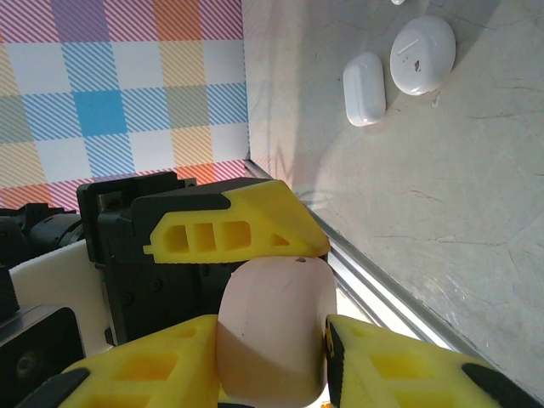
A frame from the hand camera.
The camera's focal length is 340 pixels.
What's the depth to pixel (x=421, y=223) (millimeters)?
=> It's roughly 268 mm from the lens.
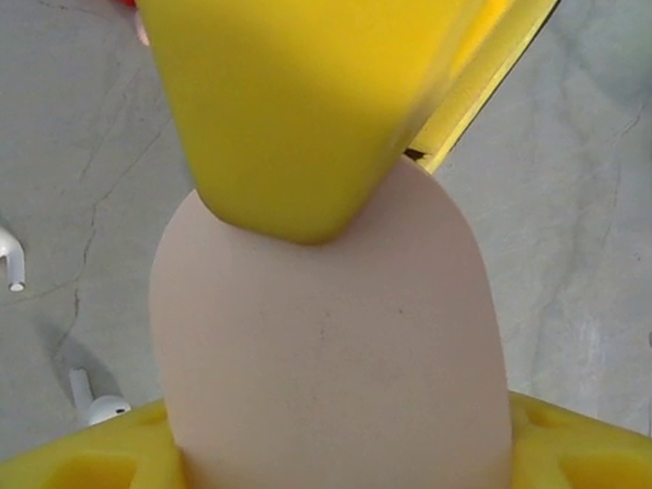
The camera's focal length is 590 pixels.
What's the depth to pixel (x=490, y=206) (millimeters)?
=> It's roughly 264 mm from the lens.
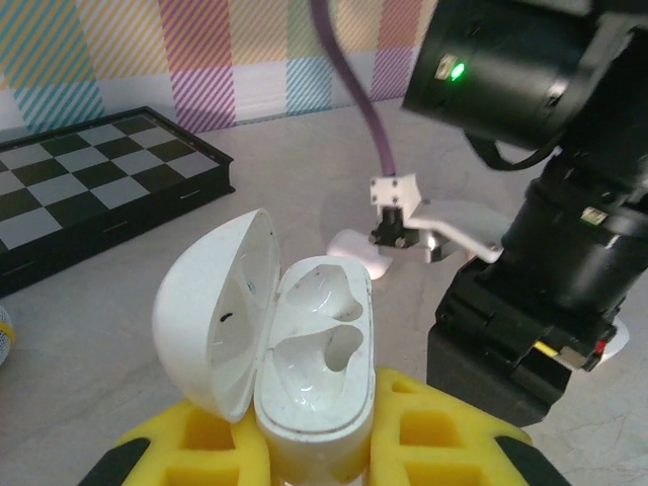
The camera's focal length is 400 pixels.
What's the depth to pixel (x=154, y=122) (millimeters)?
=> It's roughly 485 mm from the lens.
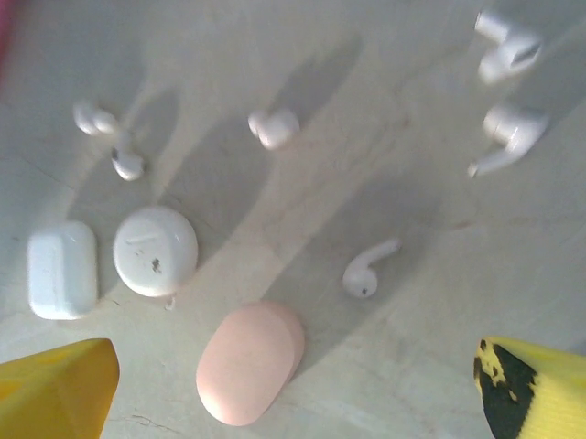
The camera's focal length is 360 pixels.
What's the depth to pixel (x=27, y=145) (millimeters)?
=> It's roughly 254 mm from the lens.
